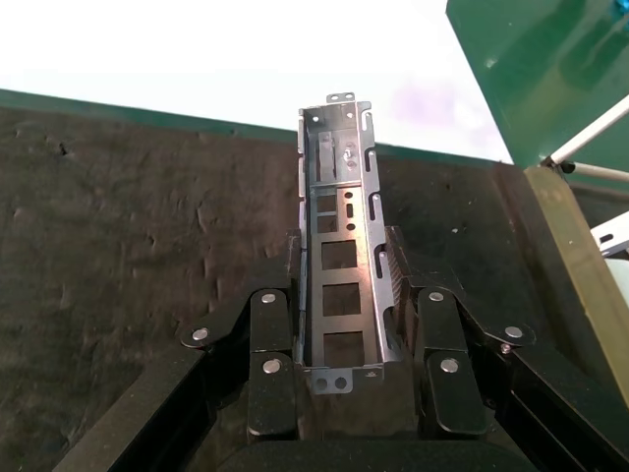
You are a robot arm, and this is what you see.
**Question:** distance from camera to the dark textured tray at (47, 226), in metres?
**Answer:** Close to 0.168 m.

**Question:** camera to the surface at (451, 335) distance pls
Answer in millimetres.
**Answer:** 104 mm, roughly.

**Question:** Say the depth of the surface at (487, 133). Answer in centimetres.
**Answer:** It's roughly 53.7 cm from the lens.

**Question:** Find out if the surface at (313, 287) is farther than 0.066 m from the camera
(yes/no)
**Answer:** Yes.

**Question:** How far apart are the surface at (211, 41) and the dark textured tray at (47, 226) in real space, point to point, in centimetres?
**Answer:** The distance is about 31.2 cm.

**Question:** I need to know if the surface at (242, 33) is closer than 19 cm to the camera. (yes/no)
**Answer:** No.

